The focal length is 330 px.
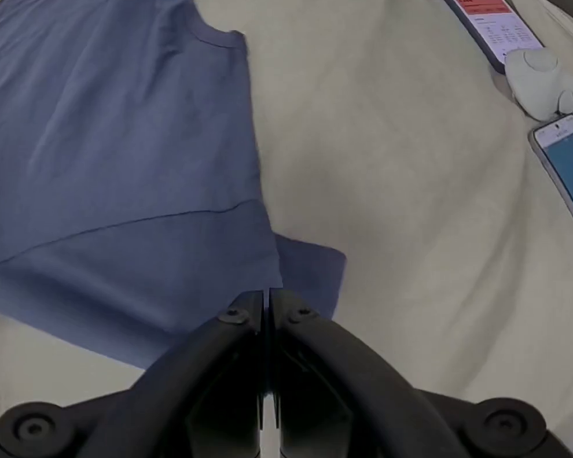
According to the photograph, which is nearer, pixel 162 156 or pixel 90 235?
pixel 90 235

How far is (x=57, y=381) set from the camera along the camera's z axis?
159 mm

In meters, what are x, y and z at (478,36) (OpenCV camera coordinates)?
(0.192, -0.175, 0.245)

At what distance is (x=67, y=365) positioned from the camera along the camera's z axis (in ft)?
0.54

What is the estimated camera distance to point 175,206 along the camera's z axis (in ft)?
0.65

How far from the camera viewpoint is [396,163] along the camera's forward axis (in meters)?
0.21

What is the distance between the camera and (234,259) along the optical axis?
185 millimetres

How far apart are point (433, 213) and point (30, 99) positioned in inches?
13.68

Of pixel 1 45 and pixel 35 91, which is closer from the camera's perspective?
pixel 35 91

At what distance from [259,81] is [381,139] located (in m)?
0.10

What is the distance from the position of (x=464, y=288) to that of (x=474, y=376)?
0.05m

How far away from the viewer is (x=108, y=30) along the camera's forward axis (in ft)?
0.79

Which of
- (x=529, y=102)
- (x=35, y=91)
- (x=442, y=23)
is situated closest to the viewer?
(x=529, y=102)

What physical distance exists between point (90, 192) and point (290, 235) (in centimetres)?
13.9

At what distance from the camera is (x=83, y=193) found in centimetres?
20.0

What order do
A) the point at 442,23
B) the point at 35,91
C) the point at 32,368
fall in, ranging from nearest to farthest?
the point at 32,368
the point at 35,91
the point at 442,23

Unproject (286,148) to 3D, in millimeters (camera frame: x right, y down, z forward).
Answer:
(0, -52, 211)

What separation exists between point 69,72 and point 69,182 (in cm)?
12.3

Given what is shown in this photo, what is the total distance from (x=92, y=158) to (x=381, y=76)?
0.23 metres

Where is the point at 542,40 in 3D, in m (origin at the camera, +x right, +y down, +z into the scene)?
(0.275, -0.177, 0.236)

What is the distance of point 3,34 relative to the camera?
0.27m

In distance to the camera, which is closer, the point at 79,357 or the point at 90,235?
the point at 79,357

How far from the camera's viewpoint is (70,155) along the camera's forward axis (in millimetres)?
209
